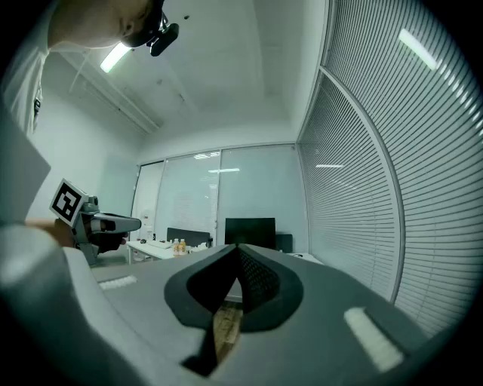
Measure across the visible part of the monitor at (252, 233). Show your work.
Physical size ≈ 57.7 cm
Edges: (225, 233), (275, 233)
Apparent size = 275 - 225 = 50 px
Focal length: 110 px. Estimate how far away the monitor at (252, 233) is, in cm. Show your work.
Depth = focal length * physical size / apparent size = 110 * 57.7 / 50 = 126.9 cm
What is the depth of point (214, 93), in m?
1.788
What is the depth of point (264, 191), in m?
1.499
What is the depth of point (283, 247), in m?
1.236
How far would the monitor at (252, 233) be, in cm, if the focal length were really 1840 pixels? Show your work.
Depth = focal length * physical size / apparent size = 1840 * 57.7 / 50 = 2123.4 cm
